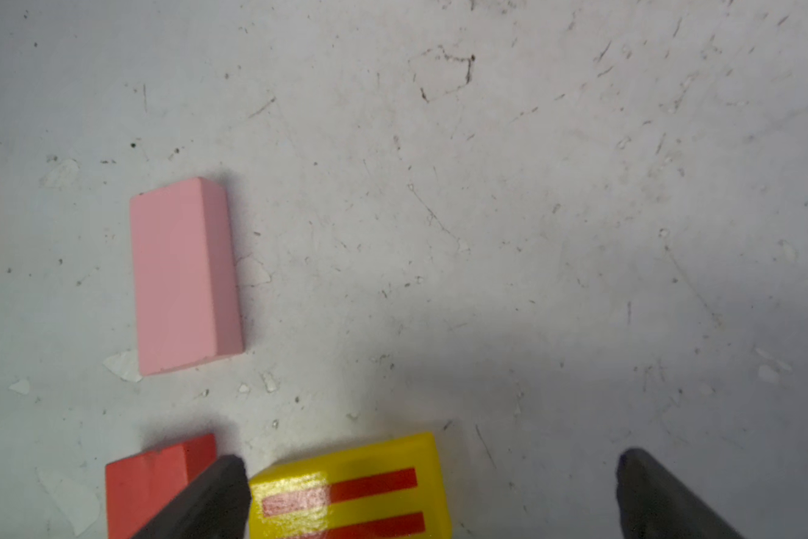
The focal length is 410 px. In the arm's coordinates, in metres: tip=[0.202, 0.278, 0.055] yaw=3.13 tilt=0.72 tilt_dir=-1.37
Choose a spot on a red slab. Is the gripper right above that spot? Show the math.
Red slab: at (146, 486)
Spot straight below the gripper: (441, 440)
Gap right in the picture ≈ -0.092 m
Gap up in the picture ≈ -0.014 m
Picture right, in the arm's axes = (cos(yaw), sin(yaw)) = (cos(3.13), sin(3.13)) = (-1.000, 0.012)
Picture up, in the arm's axes = (-sin(yaw), cos(yaw)) = (-0.012, -1.000)
Move = gap right × picture right + gap up × picture up = -0.092 × (-1.000, 0.012) + (-0.014) × (-0.012, -1.000) = (0.092, 0.013) m
New position = tip + move = (0.202, 0.278) + (0.092, 0.013) = (0.294, 0.291) m
Distance to move = √(0.092² + 0.013²) = 0.093 m
Lined up (within 0.02 m)? 0.093 ≥ 0.02, so no
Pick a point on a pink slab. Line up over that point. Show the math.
Pink slab: at (184, 272)
Spot straight below the gripper: (441, 440)
Gap right in the picture ≈ -0.086 m
Gap up in the picture ≈ 0.049 m
Picture right, in the arm's axes = (cos(yaw), sin(yaw)) = (cos(3.13), sin(3.13)) = (-1.000, 0.012)
Picture up, in the arm's axes = (-sin(yaw), cos(yaw)) = (-0.012, -1.000)
Move = gap right × picture right + gap up × picture up = -0.086 × (-1.000, 0.012) + 0.049 × (-0.012, -1.000) = (0.085, -0.050) m
New position = tip + move = (0.202, 0.278) + (0.085, -0.050) = (0.287, 0.228) m
Distance to move = √(0.085² + (-0.050)²) = 0.099 m
Lined up to begin with (within 0.02 m)? 0.099 ≥ 0.02, so no
